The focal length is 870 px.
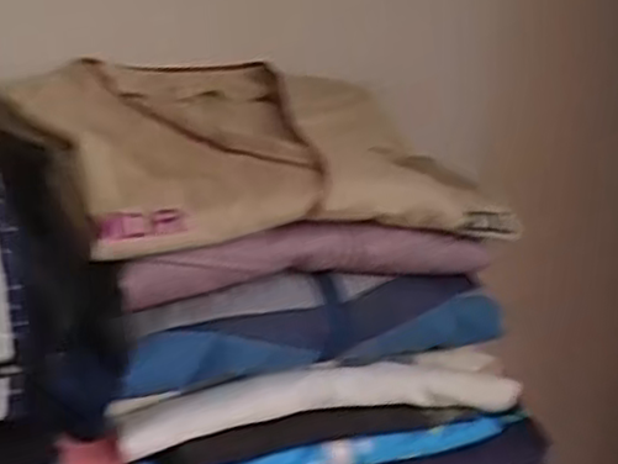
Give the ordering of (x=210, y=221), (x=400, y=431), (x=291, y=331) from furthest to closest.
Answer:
1. (x=400, y=431)
2. (x=291, y=331)
3. (x=210, y=221)

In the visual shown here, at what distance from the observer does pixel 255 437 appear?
50.7 centimetres

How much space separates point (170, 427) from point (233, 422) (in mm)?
35

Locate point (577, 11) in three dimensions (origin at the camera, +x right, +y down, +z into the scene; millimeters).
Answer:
(365, -299, 1185)

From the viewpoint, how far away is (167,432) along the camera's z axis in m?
0.48

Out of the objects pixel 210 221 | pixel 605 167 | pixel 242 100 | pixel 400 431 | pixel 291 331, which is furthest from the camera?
pixel 605 167

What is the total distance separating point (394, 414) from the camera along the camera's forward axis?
0.57 meters

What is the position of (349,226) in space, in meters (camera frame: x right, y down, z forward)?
(0.024, -0.003, 0.519)

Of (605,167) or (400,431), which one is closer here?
(400,431)

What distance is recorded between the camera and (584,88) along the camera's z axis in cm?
121.6

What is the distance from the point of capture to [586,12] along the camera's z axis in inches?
46.22

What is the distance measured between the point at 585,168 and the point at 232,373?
851 millimetres

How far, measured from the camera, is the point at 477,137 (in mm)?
870

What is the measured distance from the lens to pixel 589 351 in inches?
48.86

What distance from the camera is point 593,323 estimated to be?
123.1cm

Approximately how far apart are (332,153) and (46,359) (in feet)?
0.86

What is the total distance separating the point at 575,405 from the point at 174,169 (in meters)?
0.92

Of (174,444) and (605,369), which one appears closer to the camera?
(174,444)

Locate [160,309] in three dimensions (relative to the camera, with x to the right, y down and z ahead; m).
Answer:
(-0.081, 0.042, 0.476)

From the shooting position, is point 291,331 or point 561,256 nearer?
point 291,331

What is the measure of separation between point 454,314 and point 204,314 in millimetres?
179

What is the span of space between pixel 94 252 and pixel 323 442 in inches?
7.90

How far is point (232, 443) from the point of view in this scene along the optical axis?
1.630ft
